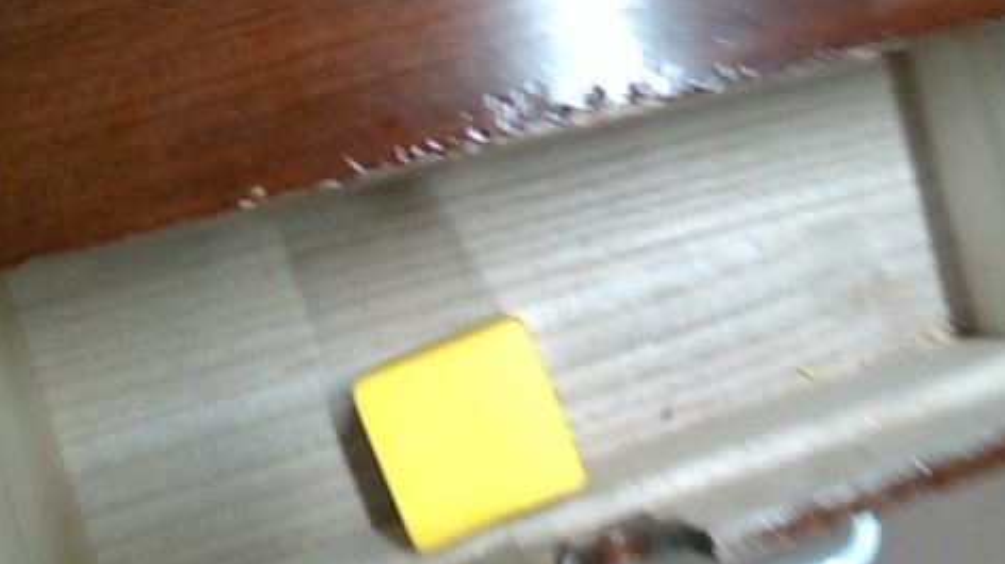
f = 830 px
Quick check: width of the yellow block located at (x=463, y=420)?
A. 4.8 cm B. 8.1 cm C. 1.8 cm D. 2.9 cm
A.
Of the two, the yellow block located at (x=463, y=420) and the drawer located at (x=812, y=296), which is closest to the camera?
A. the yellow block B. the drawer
A.
